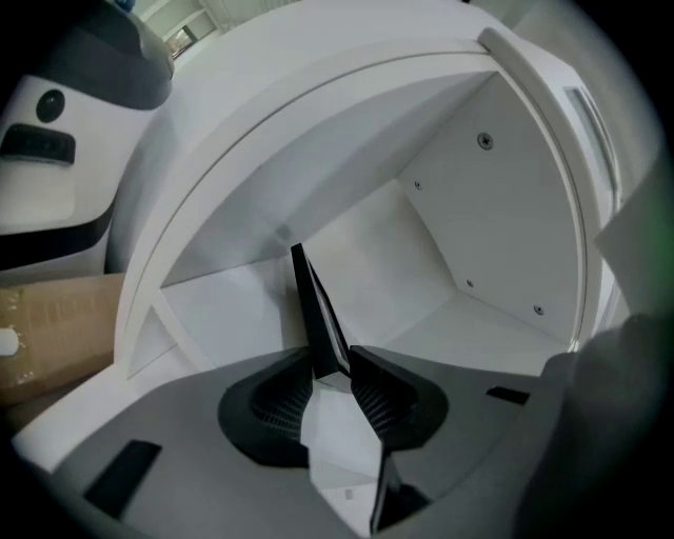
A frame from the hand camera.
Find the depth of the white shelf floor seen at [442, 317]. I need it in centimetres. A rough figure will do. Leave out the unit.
26

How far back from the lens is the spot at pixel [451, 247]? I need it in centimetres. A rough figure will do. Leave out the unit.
23

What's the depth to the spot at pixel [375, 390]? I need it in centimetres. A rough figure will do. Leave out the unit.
7

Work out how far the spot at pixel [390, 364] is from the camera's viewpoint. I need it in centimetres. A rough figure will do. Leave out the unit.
7

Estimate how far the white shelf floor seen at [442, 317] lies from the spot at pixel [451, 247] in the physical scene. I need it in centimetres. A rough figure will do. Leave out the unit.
13

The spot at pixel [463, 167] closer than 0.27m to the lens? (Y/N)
Y

